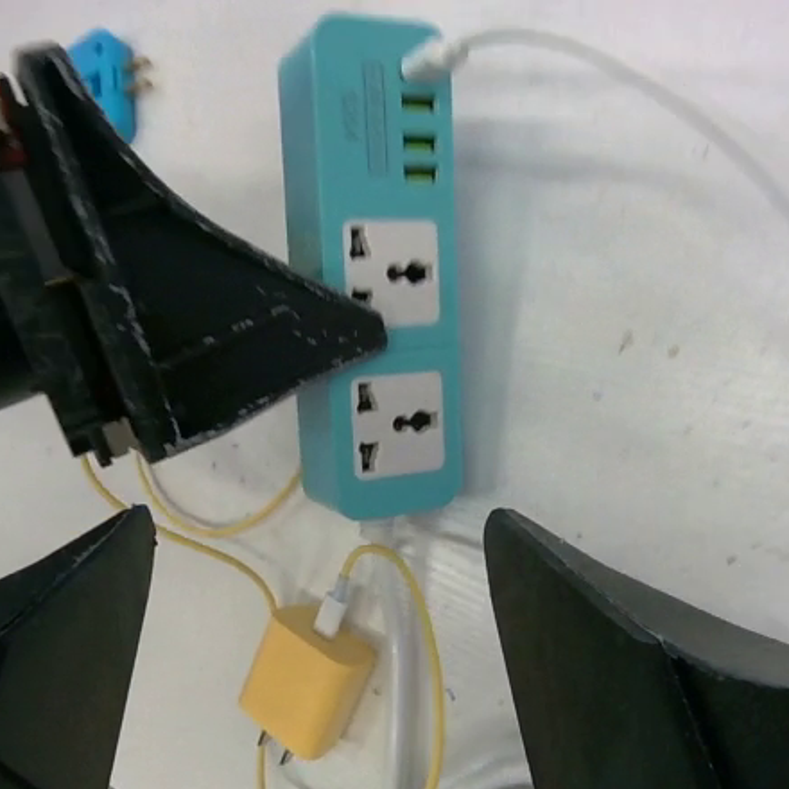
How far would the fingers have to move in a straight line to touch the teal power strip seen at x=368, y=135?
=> 118 mm
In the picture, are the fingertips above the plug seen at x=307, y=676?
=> yes
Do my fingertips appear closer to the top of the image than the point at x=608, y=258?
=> no
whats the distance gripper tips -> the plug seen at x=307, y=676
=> 127 mm
